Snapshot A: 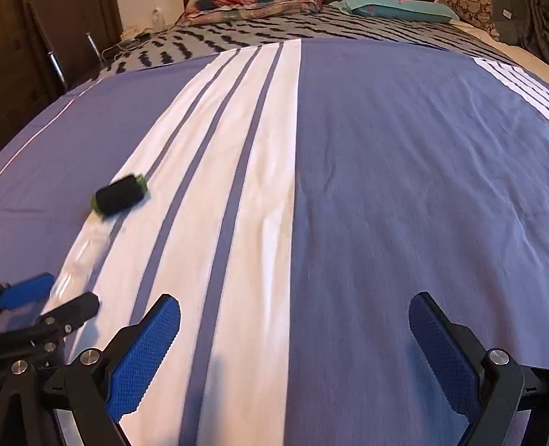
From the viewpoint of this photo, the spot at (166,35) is 105.3cm away.
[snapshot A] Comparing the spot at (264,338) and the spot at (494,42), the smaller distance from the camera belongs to the spot at (264,338).
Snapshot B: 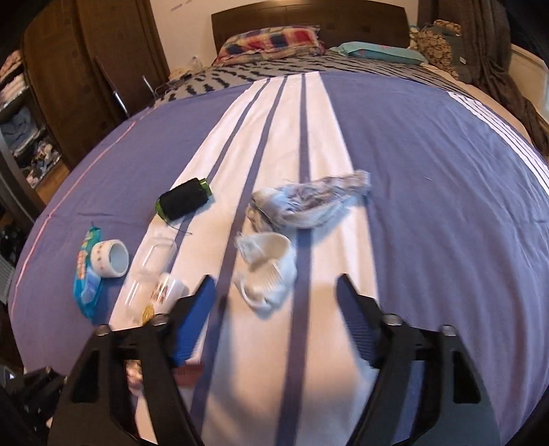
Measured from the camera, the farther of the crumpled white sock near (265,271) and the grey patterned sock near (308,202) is the grey patterned sock.
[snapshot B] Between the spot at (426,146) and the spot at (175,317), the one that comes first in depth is the spot at (175,317).
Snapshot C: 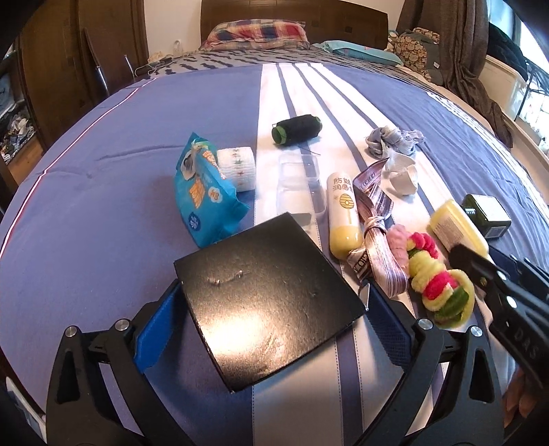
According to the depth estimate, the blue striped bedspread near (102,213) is 14.5cm from the camera.
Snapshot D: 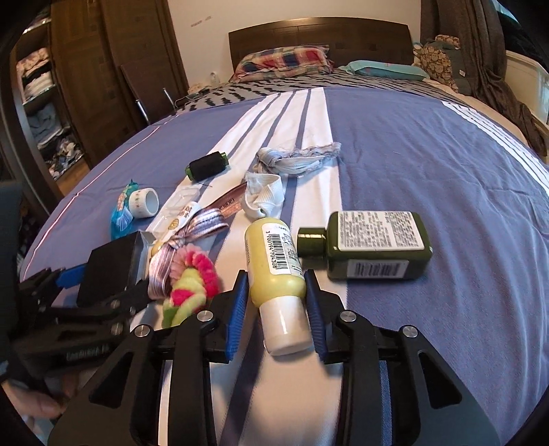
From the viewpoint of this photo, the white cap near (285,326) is 8.8cm away.
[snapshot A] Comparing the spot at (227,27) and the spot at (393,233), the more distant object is the spot at (227,27).
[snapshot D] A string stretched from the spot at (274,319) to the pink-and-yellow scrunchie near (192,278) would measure 5.9cm.
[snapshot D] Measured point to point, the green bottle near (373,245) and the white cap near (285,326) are 6.1cm apart.
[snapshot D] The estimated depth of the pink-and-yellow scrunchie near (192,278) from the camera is 12.0cm.
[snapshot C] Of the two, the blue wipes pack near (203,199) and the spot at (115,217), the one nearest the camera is the blue wipes pack near (203,199).
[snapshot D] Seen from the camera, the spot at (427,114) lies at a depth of 34.8cm.
